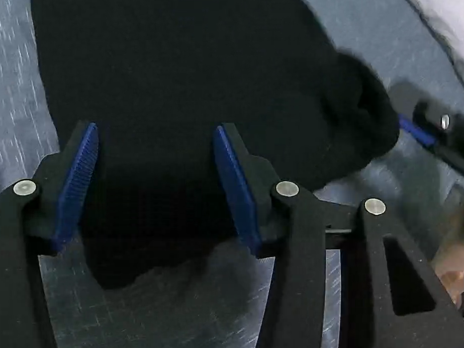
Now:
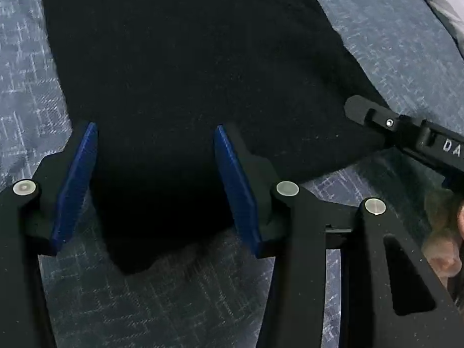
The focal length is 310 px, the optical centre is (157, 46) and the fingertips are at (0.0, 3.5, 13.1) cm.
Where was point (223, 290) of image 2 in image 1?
[215, 308]
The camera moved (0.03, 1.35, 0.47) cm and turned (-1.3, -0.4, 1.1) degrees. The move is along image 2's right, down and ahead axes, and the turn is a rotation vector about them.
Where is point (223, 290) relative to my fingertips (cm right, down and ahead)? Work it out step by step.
In image 1: (215, 308)
Lens distortion: too large to triangulate
Depth ≈ 11.9 cm
Right of the camera ≈ 3.4 cm
Down from the camera ≈ 12.4 cm
From the fingertips = (right, down, depth) - fingertips = (3.4, 12.4, 11.9) - (0.0, 3.5, 13.1) = (3.4, 8.9, -1.2) cm
Is that point where the fingertips would close? no
